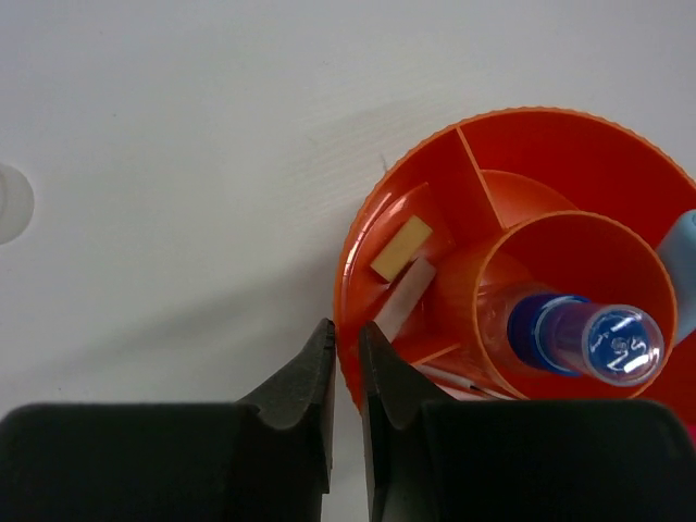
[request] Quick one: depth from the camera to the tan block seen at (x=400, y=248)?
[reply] It's roughly 7.6 inches from the lens.
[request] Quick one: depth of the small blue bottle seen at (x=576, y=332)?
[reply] It's roughly 3.9 inches from the lens.
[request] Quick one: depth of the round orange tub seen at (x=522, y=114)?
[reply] It's roughly 6.3 inches from the lens.
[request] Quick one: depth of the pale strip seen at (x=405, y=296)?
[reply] It's roughly 7.6 inches from the lens.
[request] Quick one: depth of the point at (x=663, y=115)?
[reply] It's roughly 10.1 inches from the lens.
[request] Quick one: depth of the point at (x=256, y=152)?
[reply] It's roughly 10.0 inches from the lens.
